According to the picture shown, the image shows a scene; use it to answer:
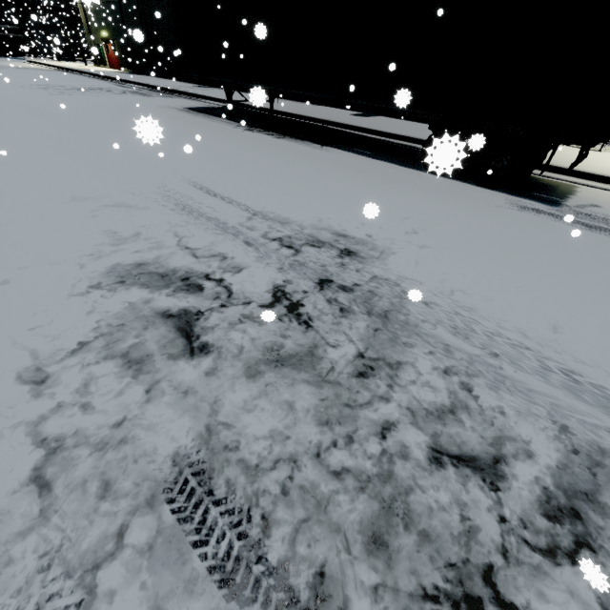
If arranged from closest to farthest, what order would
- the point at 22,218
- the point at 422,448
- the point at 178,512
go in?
the point at 178,512 → the point at 422,448 → the point at 22,218

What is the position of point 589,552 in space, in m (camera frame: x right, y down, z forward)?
(1.51, 1.31, 1.61)

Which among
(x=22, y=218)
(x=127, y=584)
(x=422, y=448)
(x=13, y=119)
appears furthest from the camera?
(x=13, y=119)

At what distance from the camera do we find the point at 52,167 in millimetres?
5996

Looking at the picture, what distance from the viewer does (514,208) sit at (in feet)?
20.2

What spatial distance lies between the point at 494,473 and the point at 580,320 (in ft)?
7.85

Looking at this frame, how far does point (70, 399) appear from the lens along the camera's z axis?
2.08 m

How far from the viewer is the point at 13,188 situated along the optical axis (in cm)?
498

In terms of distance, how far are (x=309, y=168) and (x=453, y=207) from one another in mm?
3458

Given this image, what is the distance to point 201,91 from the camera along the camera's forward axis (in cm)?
1905

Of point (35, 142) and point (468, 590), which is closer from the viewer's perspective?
point (468, 590)

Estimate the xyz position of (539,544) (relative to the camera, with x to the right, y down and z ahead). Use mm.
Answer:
(1256, 1281, 1630)

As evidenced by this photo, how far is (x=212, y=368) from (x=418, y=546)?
1.72 meters

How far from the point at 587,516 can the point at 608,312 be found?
2.69 meters

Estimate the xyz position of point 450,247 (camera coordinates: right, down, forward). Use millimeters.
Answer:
(2117, -840, 4441)

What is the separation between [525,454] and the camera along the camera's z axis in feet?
6.64

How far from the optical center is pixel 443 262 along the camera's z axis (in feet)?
13.3

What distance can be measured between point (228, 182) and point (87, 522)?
18.8 feet

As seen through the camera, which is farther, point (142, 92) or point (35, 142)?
point (142, 92)

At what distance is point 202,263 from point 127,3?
35.5m

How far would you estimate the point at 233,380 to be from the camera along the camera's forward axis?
2314 mm

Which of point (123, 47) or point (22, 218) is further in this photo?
point (123, 47)

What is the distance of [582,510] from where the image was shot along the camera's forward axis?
179cm
